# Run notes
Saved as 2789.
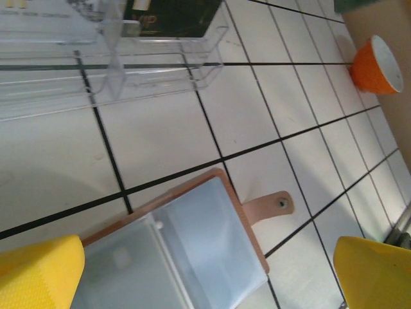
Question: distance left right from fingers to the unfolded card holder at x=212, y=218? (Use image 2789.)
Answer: 0.4 cm right

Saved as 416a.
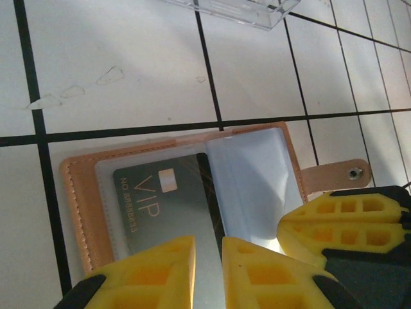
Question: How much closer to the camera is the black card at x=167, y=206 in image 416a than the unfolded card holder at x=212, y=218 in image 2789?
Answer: 8.0 cm

